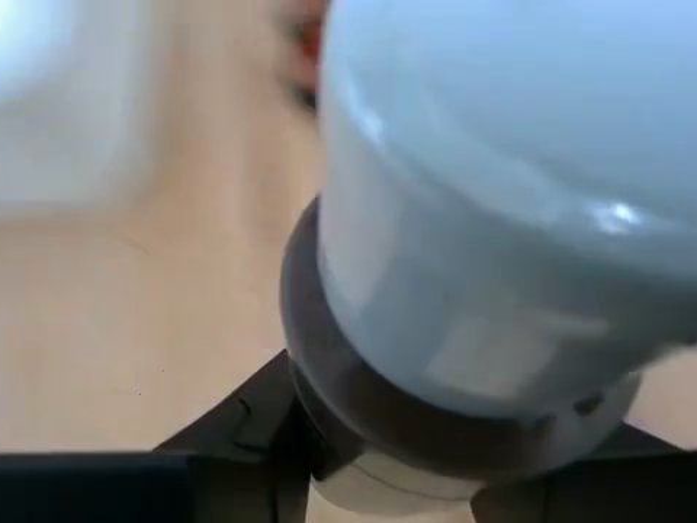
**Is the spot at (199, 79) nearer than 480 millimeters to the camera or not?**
yes

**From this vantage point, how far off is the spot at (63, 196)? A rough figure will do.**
186 millimeters

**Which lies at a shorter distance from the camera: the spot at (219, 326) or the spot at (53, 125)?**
the spot at (219, 326)

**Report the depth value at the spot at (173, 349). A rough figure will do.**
178 millimeters

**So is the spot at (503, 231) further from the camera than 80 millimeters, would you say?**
no

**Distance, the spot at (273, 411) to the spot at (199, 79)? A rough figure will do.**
208 millimeters

